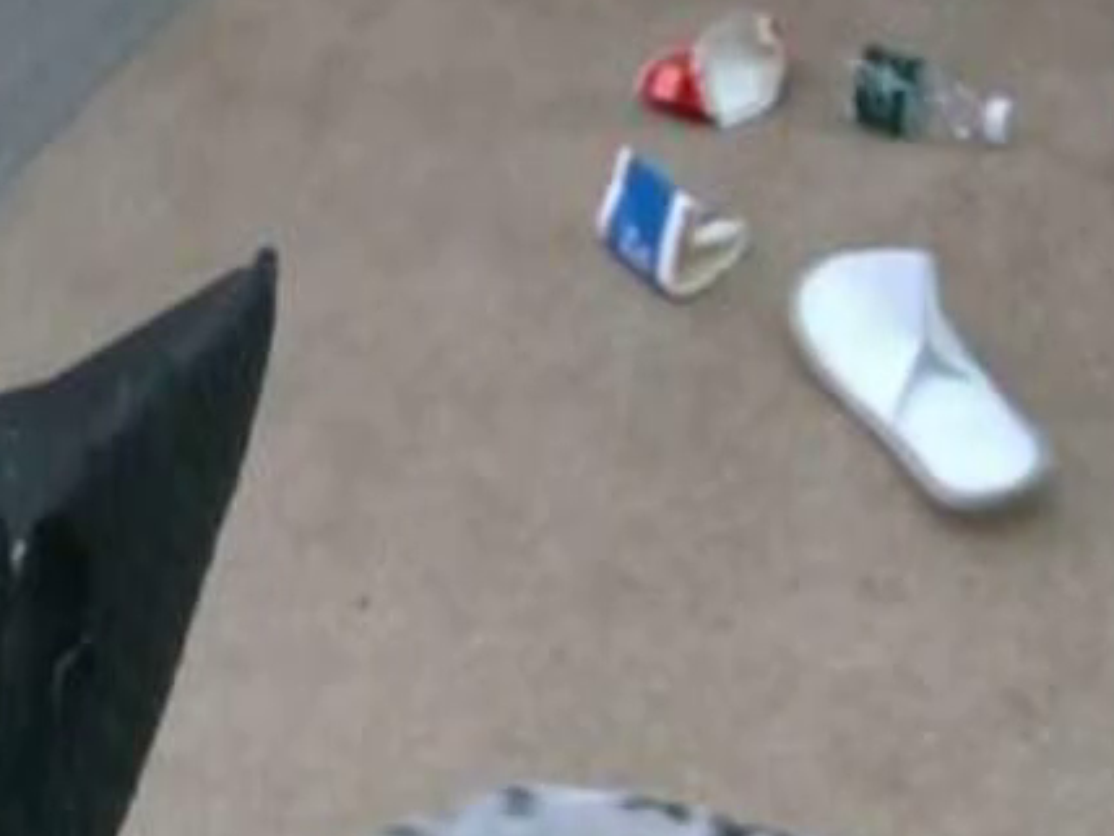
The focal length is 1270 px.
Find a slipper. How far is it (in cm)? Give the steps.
Pixel: (878, 339)
Endpoints: (859, 418), (967, 351)
Size in the image = √((967 − 859)² + (418 − 351)²) = 127 px
Real size ≈ 8.8 cm
Distance from the camera = focal length × real size ÷ size in the image = 1270 × 8.8 ÷ 127 = 88.0 cm
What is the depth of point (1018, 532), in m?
0.779
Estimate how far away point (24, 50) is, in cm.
157.0
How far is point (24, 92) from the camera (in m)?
1.467
